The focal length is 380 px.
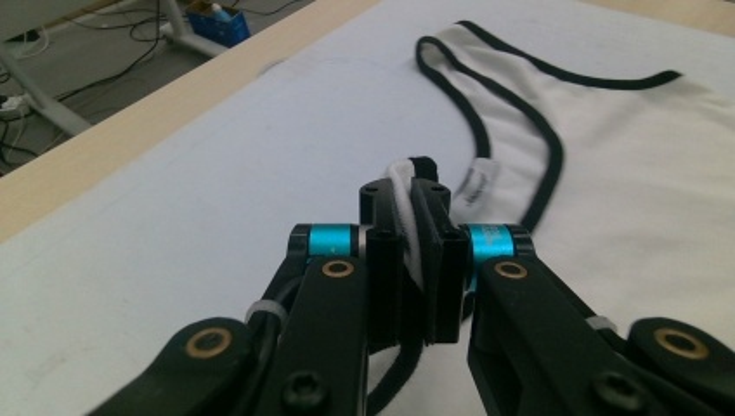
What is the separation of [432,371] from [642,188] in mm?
165

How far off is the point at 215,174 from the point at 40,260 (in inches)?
4.07

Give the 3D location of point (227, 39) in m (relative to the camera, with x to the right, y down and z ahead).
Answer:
(-0.586, -0.709, 1.568)

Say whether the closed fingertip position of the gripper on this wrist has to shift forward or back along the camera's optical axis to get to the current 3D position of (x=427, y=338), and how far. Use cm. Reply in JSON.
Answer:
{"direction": "back", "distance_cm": 2.3}

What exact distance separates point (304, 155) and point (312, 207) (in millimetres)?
45

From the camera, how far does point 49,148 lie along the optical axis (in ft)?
4.232

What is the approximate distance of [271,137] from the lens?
25.8 centimetres

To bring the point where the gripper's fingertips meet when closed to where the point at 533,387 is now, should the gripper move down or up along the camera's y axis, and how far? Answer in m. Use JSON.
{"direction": "down", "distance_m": 0.024}

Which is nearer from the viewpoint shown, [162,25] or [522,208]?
[522,208]

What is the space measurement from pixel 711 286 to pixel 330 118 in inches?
9.19

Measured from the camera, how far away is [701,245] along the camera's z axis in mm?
192

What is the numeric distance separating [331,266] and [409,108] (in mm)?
216

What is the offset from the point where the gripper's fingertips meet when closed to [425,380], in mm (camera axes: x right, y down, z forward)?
(15, 71, 47)

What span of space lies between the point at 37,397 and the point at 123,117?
0.226 meters

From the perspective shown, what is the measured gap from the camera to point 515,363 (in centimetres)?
6.0

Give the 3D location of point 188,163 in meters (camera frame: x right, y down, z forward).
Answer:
(-0.118, -0.029, 0.246)

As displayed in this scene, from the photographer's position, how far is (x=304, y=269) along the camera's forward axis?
83 mm

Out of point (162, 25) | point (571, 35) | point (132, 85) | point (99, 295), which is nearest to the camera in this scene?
point (99, 295)

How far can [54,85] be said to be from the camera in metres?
1.561

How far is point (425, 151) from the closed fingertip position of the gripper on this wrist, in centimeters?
13.9

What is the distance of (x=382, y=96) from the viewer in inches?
11.03

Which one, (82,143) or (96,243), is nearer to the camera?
(96,243)

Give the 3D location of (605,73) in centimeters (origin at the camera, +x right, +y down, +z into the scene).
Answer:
(18.2, -10.3, 28.6)

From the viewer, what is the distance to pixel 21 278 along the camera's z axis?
0.200 metres

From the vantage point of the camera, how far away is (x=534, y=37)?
0.322 m

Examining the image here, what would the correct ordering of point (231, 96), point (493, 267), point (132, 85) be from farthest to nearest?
point (132, 85), point (231, 96), point (493, 267)

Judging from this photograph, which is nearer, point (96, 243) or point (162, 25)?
point (96, 243)
